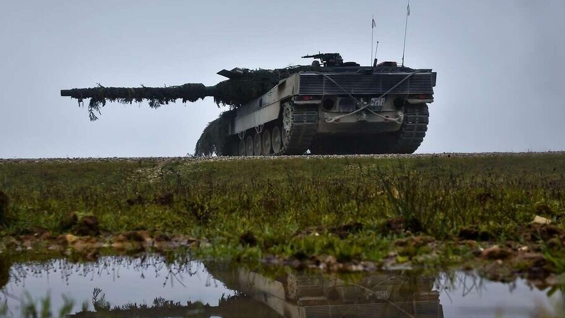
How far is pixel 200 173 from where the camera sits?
47.4ft

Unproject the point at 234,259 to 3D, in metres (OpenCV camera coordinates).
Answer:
(-0.30, 0.63, 5.15)

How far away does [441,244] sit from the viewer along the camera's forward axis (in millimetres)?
5382

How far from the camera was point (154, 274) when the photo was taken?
4.70m

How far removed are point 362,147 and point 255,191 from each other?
15.2 meters

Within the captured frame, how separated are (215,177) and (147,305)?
1032 cm

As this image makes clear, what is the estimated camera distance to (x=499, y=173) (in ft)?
47.8

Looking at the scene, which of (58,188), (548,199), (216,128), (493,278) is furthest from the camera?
(216,128)

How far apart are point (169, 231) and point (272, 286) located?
7.86ft

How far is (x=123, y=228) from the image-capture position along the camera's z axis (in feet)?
21.6

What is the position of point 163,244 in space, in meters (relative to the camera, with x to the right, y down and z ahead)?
(-0.85, 0.61, 5.91)

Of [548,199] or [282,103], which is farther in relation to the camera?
[282,103]

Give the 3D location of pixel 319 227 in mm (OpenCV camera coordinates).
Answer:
(273, 509, 6187)

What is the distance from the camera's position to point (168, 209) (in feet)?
25.6

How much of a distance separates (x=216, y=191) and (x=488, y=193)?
122 inches

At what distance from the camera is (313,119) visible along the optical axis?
21998mm

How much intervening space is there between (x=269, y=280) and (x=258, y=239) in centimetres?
116

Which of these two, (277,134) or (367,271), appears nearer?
(367,271)

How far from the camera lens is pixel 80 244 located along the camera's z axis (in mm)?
5920

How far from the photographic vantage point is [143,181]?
1381cm

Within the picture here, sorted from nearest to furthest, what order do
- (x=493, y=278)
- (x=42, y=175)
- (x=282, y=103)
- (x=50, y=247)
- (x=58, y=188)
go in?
(x=493, y=278) → (x=50, y=247) → (x=58, y=188) → (x=42, y=175) → (x=282, y=103)

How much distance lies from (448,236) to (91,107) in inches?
835

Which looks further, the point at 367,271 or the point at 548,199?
the point at 548,199
